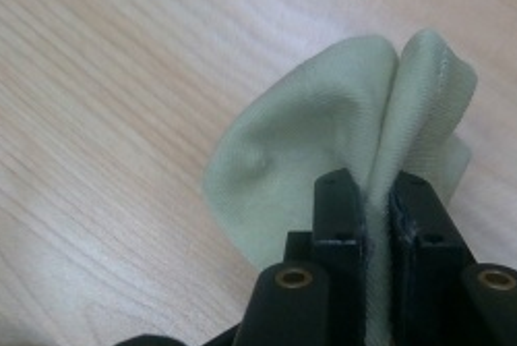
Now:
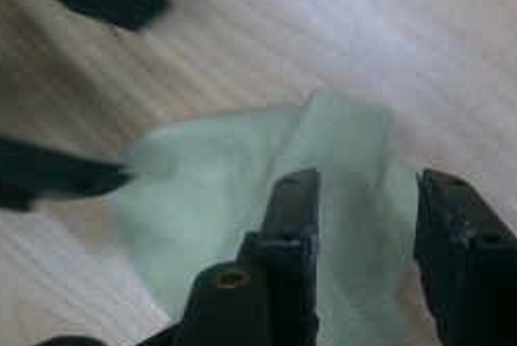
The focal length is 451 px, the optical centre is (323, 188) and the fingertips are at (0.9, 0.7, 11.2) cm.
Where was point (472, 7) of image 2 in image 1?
[469, 20]
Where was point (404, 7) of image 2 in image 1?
[411, 21]
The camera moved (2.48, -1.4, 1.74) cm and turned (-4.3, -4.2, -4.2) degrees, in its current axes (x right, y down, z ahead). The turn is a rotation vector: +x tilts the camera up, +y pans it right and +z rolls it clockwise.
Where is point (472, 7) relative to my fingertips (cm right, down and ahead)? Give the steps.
Same point in image 1: (469, 20)
Lens distortion: small
Corrected for the turn = (469, 20) rotated by (4.3, 4.2, 4.2) degrees = (526, -12)
Disparity in x = 526 − 472 = 54 px
Pixels from centre = 526 − 323 = 203 px
Depth = (focal length × move right − pixels from centre × move ahead) / disparity = (451 × 2.48 − 203 × 1.74) / 54 = (1118.48 − 353.22) / 54 = 765.26 / 54 = 14.2 cm
Right of the camera = (x − centre x) × depth / focal length = (472 − 323) × 14.2 / 451 = 4.7 cm
Down from the camera = (y − centre y) × depth / focal length = (7 − 188) × 14.2 / 451 = -5.7 cm
From the fingertips = (right, down, depth) − fingertips = (4.7, -5.7, 14.2) − (0.9, 0.7, 11.2) = (3.8, -6.4, 3.0) cm
Would the fingertips close on that exact spot? no
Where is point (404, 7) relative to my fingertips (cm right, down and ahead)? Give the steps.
Same point in image 1: (411, 21)
Lens distortion: small
Corrected for the turn = (411, 21) rotated by (4.3, 4.2, 4.2) degrees = (463, -14)
Disparity in x = 463 − 404 = 59 px
Pixels from centre = 463 − 323 = 140 px
Depth = (focal length × move right − pixels from centre × move ahead) / disparity = (451 × 2.48 − 140 × 1.74) / 59 = (1118.48 − 243.6) / 59 = 874.88 / 59 = 14.8 cm
Right of the camera = (x − centre x) × depth / focal length = (404 − 323) × 14.8 / 451 = 2.7 cm
Down from the camera = (y − centre y) × depth / focal length = (7 − 188) × 14.8 / 451 = -5.9 cm
From the fingertips = (right, down, depth) − fingertips = (2.7, -5.9, 14.8) − (0.9, 0.7, 11.2) = (1.8, -6.6, 3.6) cm
Would the fingertips close on that exact spot? no
